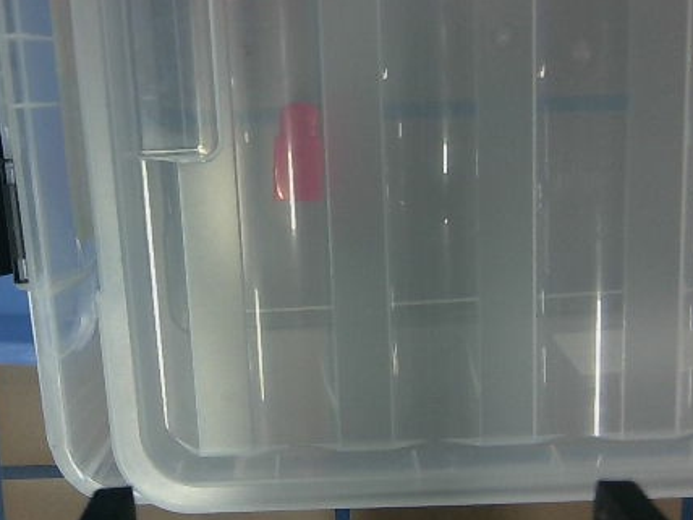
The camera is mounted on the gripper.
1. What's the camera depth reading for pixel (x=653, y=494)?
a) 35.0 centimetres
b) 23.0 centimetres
a
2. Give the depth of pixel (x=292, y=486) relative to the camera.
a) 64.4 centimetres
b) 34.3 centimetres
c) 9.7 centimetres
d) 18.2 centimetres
b
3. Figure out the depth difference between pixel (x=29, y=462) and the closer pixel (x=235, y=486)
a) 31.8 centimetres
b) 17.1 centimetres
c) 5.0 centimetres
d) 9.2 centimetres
b
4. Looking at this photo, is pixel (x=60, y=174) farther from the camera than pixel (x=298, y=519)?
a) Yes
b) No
b
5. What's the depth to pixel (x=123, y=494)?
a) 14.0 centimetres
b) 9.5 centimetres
a
